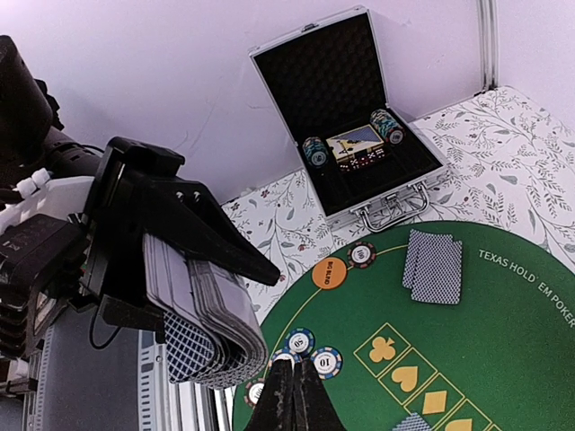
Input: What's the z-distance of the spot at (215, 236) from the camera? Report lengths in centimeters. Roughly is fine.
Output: The distance between the lens and the spot at (215, 236) is 14 centimeters.
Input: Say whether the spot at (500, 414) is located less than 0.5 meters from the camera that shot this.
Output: Yes.
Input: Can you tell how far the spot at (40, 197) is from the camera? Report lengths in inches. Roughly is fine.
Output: From where the picture was taken, the spot at (40, 197) is about 4 inches away.
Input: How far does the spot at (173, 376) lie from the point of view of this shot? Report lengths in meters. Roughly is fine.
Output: The spot at (173, 376) is at a depth of 0.11 meters.
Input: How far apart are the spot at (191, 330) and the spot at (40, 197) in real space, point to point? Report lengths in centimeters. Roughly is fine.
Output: The actual distance between the spot at (191, 330) and the spot at (40, 197) is close to 8 centimeters.
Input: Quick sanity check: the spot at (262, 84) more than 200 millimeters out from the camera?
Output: Yes.
